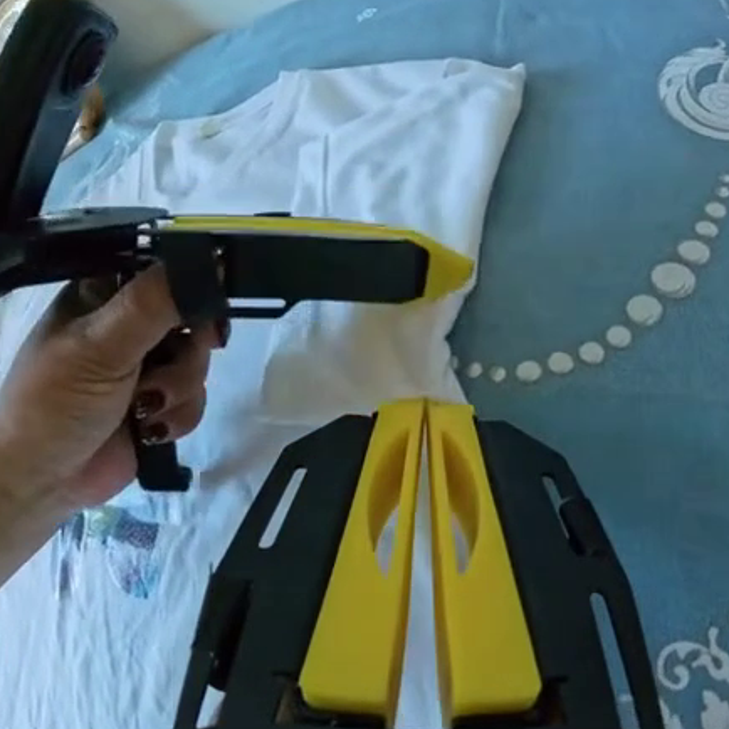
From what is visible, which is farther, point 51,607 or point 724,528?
point 51,607

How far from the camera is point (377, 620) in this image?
0.065 metres

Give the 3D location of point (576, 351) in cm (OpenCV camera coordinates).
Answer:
(10.1, -0.8, 20.9)

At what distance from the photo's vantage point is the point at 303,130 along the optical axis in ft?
1.302

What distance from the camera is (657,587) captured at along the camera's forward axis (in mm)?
148

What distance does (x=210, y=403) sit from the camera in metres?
0.303

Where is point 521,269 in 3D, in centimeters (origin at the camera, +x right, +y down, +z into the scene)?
(8.4, -5.3, 24.2)

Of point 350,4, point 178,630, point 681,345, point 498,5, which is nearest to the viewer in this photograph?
point 681,345

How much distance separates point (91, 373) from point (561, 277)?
0.719 ft

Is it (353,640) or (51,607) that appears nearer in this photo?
(353,640)

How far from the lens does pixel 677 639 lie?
13.4cm

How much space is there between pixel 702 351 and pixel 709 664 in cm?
13.6

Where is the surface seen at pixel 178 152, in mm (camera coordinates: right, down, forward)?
(-220, -249, 506)

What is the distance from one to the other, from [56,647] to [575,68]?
0.598 m

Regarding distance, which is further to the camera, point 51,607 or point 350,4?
point 350,4

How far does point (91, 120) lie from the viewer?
0.775m

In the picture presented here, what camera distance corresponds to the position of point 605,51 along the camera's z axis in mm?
291

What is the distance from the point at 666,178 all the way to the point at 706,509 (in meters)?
0.187

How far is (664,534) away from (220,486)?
0.236m

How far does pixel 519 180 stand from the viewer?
27.0 centimetres

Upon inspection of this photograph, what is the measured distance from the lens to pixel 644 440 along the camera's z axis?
17.6 centimetres

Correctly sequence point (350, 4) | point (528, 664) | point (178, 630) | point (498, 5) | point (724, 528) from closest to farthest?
1. point (528, 664)
2. point (724, 528)
3. point (178, 630)
4. point (498, 5)
5. point (350, 4)

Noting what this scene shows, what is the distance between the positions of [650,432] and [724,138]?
202 mm
